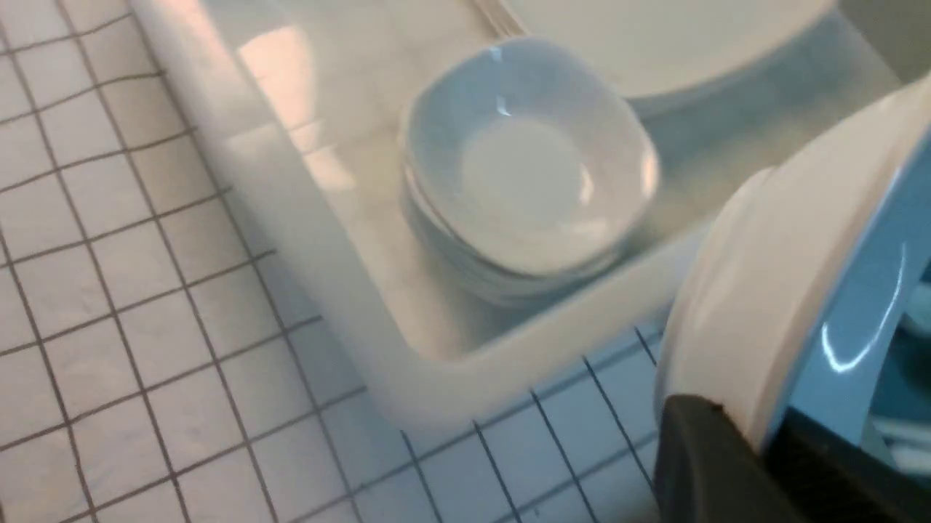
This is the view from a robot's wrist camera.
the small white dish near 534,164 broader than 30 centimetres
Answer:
Nope
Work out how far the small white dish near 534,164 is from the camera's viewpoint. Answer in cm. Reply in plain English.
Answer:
Somewhere near 37.7 centimetres.
